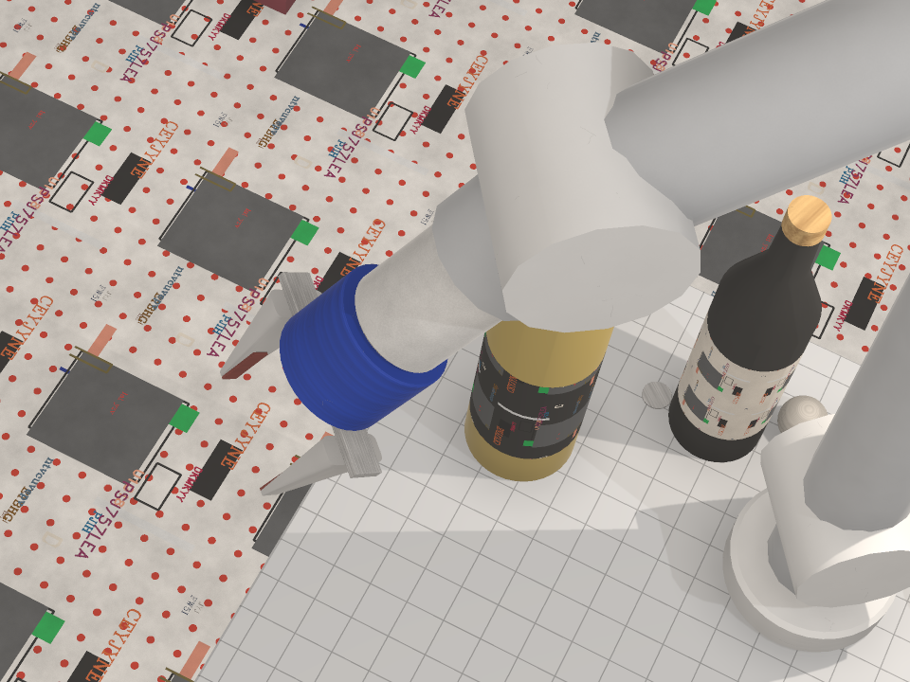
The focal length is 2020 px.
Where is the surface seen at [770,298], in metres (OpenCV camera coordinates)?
(0.219, -0.029, 1.408)

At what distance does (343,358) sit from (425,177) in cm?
167.2

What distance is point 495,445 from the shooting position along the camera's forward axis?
5.021 ft

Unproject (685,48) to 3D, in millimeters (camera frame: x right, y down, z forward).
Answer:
(329, -417, 2889)

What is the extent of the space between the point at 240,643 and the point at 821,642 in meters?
0.429

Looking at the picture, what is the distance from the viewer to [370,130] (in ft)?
9.074

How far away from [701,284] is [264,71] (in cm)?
67.0

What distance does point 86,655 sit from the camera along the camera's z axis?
2360 millimetres

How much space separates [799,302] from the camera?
141.2cm

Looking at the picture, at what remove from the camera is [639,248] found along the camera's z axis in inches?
38.06

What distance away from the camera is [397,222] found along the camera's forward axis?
8.848ft

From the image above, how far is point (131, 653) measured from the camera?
2367mm

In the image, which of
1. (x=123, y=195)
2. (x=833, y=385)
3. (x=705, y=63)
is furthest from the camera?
(x=123, y=195)

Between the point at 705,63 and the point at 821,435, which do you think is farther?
the point at 821,435

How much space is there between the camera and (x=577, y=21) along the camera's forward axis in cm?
289.4

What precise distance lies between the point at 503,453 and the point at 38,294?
120.9 centimetres

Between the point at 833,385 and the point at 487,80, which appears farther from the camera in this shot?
the point at 833,385

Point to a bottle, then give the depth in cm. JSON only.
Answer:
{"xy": [752, 340], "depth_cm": 143.1}
